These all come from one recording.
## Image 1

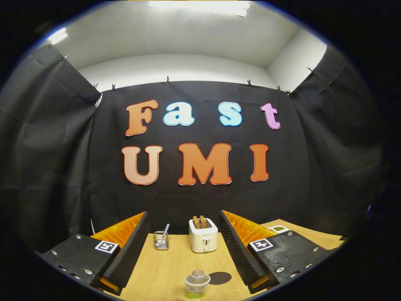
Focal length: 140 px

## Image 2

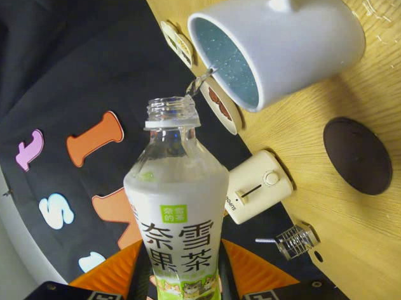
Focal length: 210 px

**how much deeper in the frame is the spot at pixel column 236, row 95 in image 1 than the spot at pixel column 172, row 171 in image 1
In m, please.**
0.245

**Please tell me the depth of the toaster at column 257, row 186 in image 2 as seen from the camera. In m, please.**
0.424

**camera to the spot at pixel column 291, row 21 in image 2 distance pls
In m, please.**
0.082

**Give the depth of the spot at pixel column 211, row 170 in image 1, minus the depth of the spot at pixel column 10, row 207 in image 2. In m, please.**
-0.542

